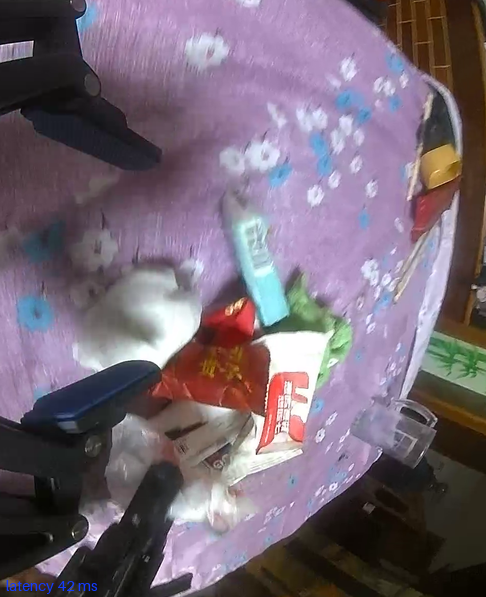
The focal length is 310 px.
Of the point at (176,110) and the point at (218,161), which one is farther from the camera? The point at (218,161)
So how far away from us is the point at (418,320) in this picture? 23.7 inches
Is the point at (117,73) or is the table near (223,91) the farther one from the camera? The table near (223,91)
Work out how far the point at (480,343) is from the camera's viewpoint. 27.0 inches
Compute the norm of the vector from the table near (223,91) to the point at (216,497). 9.6 inches
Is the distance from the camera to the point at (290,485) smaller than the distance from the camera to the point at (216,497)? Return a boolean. False
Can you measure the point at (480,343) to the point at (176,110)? 35.8 inches
